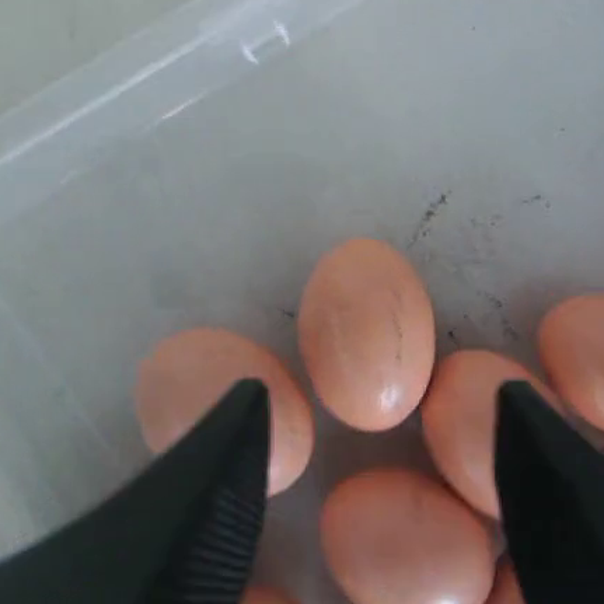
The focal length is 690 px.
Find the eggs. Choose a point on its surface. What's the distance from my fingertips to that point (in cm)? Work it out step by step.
Where the fingertips would meet: pixel (391, 428), depth ≈ 12.0 cm
Eggs: pixel (367, 335), depth ≈ 19.6 cm
Forward = object depth − fingertip depth = 19.6 − 12.0 = 7.6 cm
Right of the fingertips ≈ -0.7 cm
Down from the fingertips ≈ -0.6 cm
Straight-line distance = √(forward² + right² + down²) = √(7.6² + (-0.7)² + (-0.6)²) = 7.7 cm
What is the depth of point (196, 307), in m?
0.23
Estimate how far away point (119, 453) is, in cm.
23.1
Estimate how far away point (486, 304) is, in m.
0.24
